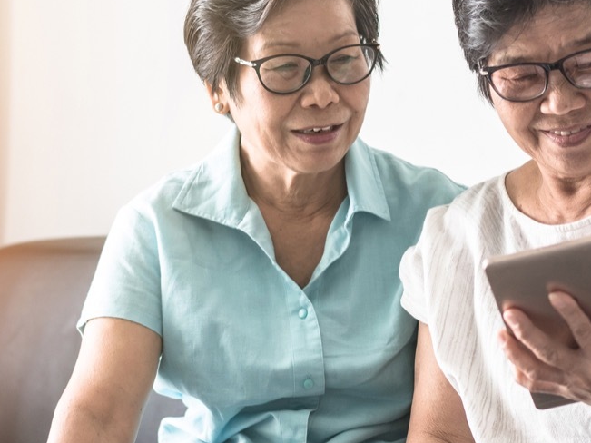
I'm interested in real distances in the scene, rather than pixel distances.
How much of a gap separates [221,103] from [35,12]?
59.6 inches

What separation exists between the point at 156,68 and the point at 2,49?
1.78 feet

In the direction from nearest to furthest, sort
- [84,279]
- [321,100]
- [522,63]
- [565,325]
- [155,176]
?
[565,325], [522,63], [321,100], [84,279], [155,176]

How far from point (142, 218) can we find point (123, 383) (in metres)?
0.25

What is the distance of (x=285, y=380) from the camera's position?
5.29 ft

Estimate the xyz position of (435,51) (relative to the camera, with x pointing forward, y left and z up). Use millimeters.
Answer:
(2345, -284, 346)

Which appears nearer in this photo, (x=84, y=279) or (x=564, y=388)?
(x=564, y=388)

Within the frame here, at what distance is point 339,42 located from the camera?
1.62 meters

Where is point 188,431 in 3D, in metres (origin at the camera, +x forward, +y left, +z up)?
(1.72, 0.16, -0.31)

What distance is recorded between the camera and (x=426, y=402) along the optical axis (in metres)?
1.51

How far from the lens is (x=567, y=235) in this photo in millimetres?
1384

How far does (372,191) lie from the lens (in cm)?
172

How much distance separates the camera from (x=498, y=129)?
2255 millimetres

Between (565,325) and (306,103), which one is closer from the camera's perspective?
(565,325)

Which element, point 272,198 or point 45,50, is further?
point 45,50

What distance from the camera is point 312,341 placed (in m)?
1.61

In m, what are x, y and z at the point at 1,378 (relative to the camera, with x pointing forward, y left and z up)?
(2.44, 0.60, -0.32)

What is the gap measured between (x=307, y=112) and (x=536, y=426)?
537 mm

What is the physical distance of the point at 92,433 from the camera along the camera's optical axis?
5.08ft

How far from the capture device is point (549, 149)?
1376 mm

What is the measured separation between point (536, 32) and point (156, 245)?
64cm

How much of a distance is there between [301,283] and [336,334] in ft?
0.32

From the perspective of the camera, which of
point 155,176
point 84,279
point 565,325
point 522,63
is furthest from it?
point 155,176
